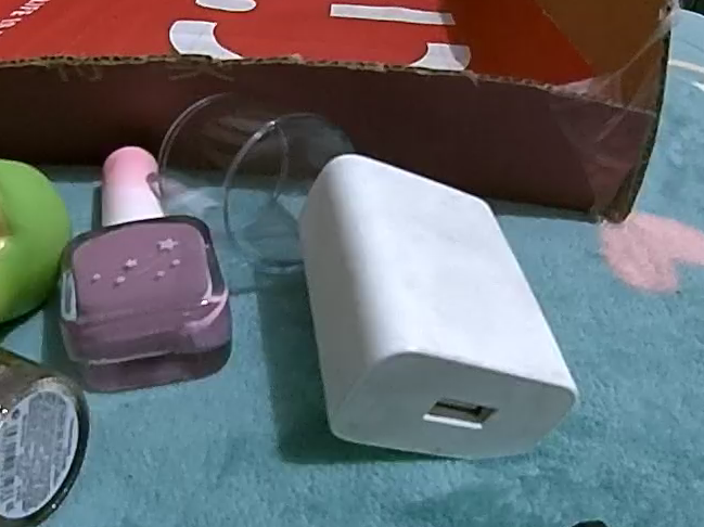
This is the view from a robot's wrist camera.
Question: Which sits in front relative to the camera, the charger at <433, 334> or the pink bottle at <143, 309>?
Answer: The charger

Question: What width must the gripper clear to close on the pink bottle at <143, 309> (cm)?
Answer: 3.4 cm

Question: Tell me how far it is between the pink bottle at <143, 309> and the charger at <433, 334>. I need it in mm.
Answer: 58 mm

